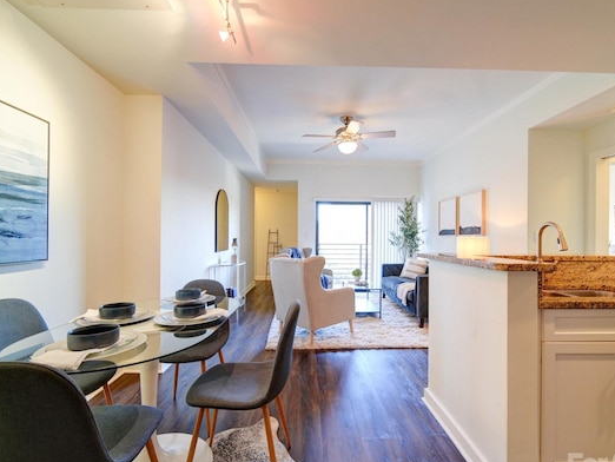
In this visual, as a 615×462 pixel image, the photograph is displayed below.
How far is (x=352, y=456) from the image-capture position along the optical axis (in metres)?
1.65

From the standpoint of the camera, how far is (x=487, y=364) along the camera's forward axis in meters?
1.49

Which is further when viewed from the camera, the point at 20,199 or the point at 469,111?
the point at 469,111

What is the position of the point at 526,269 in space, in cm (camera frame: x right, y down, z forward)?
(97, 17, 132)

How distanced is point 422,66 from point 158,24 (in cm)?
170

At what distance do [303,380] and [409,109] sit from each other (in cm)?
326

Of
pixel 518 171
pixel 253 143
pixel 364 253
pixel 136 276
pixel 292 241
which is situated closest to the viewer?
pixel 136 276

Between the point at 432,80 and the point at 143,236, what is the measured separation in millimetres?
3086

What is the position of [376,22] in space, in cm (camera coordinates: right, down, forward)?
(39, -116, 172)

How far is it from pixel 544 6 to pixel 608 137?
226 centimetres

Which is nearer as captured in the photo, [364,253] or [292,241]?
[364,253]

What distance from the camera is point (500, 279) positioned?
1.40 metres

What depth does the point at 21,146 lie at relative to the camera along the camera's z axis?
1.72m

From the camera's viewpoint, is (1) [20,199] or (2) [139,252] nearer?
(1) [20,199]

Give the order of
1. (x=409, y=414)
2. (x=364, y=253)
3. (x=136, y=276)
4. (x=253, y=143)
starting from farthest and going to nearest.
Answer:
1. (x=364, y=253)
2. (x=253, y=143)
3. (x=136, y=276)
4. (x=409, y=414)

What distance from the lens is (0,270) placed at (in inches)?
64.3

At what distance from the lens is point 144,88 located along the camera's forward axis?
8.42 ft

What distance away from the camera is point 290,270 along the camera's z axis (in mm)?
3244

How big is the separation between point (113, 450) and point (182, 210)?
242 cm

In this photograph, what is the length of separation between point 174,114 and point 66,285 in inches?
68.9

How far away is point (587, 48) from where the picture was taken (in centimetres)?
193

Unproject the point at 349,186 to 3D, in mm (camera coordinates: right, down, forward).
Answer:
(870, -906, 6266)

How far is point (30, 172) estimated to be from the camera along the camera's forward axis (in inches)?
69.4
